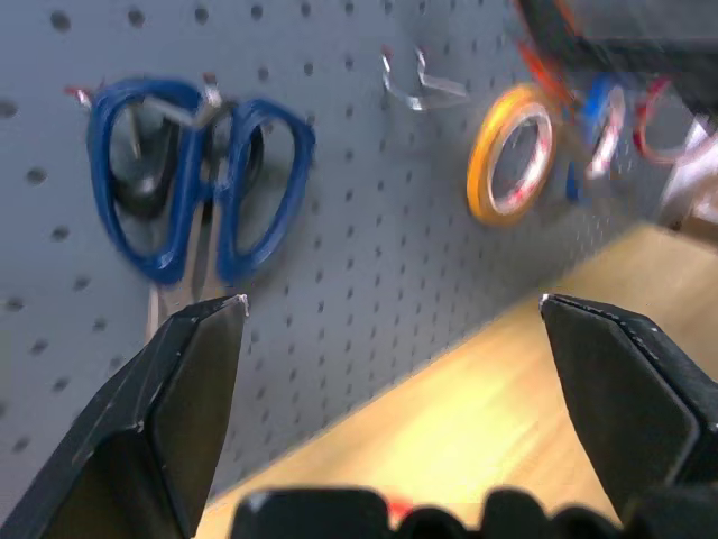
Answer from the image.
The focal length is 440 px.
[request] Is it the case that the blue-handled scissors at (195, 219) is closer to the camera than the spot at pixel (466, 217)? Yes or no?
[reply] yes
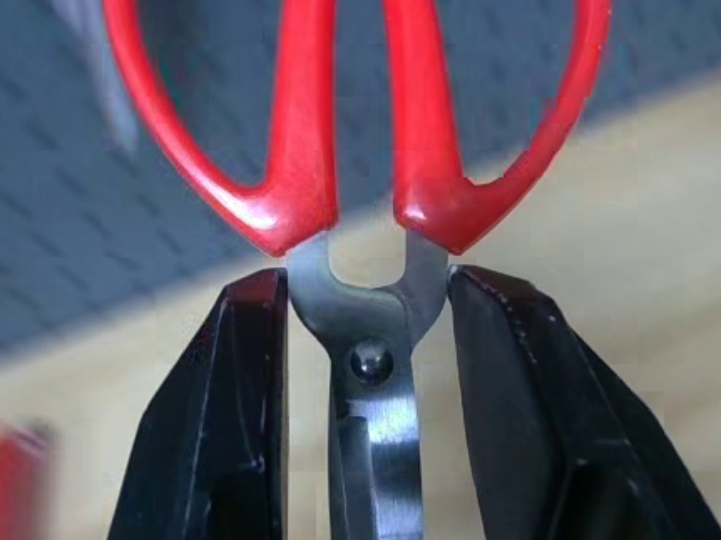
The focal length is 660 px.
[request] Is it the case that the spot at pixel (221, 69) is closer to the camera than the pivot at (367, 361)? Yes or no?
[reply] no
